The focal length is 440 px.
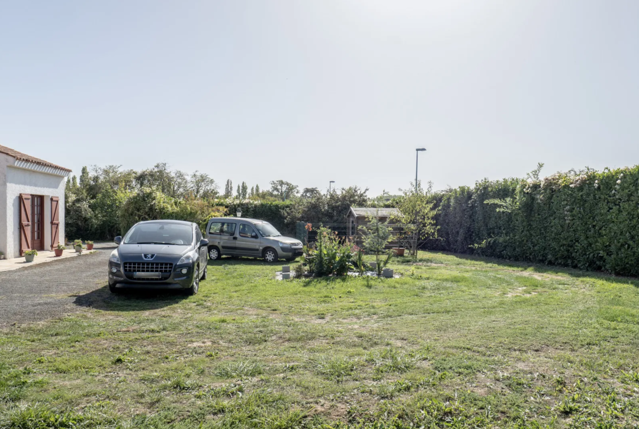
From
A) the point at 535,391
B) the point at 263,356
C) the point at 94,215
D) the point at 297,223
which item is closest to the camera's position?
the point at 535,391

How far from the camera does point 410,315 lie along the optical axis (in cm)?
700

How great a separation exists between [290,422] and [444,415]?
1.18m

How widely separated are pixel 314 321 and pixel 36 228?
1629 centimetres

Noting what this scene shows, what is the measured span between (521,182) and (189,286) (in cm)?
1316

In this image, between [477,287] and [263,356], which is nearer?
[263,356]

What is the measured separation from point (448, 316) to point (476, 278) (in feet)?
15.5

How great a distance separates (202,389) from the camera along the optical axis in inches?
151

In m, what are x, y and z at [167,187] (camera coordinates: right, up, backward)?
(-14.88, 2.64, -42.94)

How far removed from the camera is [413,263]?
16.2 m

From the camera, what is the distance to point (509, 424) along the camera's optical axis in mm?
3232

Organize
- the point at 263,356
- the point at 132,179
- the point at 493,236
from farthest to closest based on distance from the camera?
the point at 132,179 > the point at 493,236 > the point at 263,356

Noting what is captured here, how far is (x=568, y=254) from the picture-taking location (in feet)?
46.3

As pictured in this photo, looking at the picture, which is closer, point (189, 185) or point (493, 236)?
point (493, 236)

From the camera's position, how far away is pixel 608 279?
36.4ft

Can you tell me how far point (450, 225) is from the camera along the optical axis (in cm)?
2241

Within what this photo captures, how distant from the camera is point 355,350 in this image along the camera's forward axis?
5.00 m

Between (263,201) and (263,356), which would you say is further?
(263,201)

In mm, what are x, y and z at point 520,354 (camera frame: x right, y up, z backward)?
(2205, -1534, -4798)

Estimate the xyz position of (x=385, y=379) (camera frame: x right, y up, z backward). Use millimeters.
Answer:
(622, -1543, -4100)

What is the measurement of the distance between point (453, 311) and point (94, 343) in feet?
17.3

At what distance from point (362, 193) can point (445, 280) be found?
1722 cm

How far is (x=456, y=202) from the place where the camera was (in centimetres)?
2193
